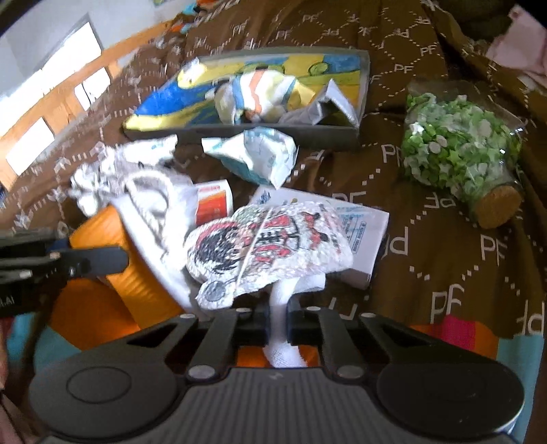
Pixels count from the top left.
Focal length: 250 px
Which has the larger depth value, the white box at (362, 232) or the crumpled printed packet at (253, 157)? The crumpled printed packet
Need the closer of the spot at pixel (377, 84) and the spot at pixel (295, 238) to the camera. The spot at pixel (295, 238)
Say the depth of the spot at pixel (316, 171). ~0.237 meters
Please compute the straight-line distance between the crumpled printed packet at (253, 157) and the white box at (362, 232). ~0.121 meters
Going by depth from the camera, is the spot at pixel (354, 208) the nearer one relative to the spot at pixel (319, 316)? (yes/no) No
